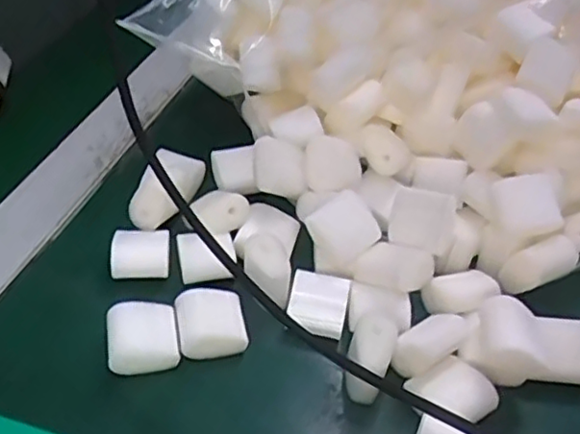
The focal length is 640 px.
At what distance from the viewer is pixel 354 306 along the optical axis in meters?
0.36

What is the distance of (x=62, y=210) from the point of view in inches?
16.78

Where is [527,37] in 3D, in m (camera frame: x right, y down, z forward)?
(0.160, -0.121, 0.436)

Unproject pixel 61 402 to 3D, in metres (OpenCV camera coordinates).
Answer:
(-0.122, 0.099, 0.342)

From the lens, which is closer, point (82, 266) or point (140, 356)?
point (140, 356)

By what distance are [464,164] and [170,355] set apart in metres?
0.23

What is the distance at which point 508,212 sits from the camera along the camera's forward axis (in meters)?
0.40

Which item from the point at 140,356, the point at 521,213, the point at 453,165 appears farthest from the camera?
the point at 453,165

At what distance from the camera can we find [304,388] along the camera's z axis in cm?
35.1

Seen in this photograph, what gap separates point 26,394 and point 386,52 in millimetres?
306

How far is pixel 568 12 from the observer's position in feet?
1.28

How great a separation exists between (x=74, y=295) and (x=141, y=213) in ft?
0.21

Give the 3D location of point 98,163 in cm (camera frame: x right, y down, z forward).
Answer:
(-13.8, -3.8, 46.2)

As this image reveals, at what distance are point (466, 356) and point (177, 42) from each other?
27.2 centimetres

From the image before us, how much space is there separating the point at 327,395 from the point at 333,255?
0.270 feet

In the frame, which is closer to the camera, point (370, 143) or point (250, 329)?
point (250, 329)

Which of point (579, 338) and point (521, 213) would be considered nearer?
point (579, 338)

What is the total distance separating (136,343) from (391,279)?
0.15m

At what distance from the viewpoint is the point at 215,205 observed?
0.41 metres

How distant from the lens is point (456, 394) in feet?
1.11

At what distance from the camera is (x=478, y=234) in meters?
0.40

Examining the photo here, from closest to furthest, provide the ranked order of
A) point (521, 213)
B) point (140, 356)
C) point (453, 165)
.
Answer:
1. point (140, 356)
2. point (521, 213)
3. point (453, 165)

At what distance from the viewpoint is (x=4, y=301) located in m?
0.38
